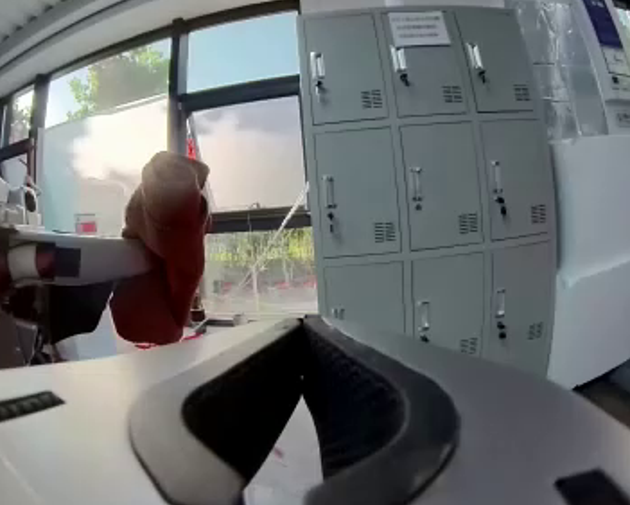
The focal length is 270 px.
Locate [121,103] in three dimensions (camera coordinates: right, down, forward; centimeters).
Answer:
(-150.3, -106.0, 157.9)

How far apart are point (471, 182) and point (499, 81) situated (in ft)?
1.319

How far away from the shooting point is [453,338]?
3.076 feet

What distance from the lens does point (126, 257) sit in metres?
0.166

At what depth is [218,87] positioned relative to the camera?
4.897 ft

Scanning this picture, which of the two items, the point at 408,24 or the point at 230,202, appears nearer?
the point at 408,24

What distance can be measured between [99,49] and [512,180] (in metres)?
2.898

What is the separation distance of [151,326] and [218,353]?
0.451 ft

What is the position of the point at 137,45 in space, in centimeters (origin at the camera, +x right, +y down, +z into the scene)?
(-139.8, -151.1, 144.9)

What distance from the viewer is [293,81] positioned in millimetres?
1428

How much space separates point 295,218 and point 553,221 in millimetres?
1245

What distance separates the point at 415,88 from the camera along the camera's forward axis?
778 mm

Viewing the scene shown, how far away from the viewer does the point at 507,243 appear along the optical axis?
0.861 m

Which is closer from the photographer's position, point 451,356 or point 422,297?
point 451,356

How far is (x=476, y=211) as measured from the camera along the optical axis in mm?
847

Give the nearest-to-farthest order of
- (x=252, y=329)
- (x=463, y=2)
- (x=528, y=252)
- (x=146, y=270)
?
(x=252, y=329), (x=146, y=270), (x=528, y=252), (x=463, y=2)

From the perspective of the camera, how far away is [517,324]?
915 millimetres

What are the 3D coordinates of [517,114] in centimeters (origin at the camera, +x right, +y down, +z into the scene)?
(74.8, -45.4, 76.7)

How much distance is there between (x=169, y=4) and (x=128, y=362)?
7.192ft

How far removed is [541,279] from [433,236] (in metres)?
0.482

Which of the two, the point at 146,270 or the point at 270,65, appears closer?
the point at 146,270

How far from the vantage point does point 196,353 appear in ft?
0.279

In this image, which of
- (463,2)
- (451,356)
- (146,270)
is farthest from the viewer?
(463,2)
